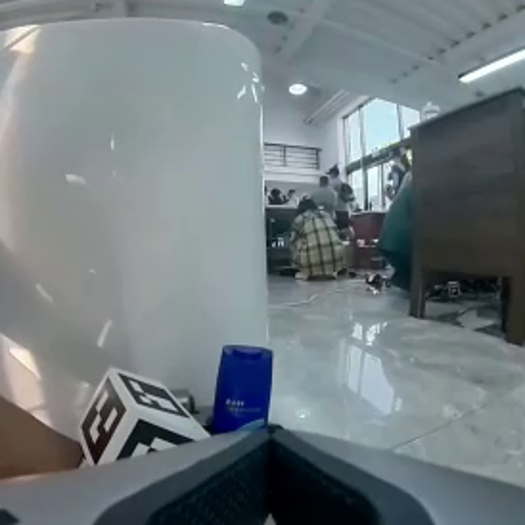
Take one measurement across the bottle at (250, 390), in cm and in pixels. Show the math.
True size ≈ 5.6 cm
Opposite edges: (215, 387), (270, 393)
Size in the image = √((270 − 215)² + (393 − 387)²) = 55 px
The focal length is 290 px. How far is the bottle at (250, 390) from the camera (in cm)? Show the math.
Depth = focal length × true size / size in the image = 290 × 5.6 / 55 = 29.5 cm
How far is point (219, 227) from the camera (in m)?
0.353
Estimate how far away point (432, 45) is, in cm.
295.6
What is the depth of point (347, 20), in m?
2.725
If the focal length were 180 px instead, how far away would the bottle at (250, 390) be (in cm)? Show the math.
Depth = focal length × true size / size in the image = 180 × 5.6 / 55 = 18.3 cm
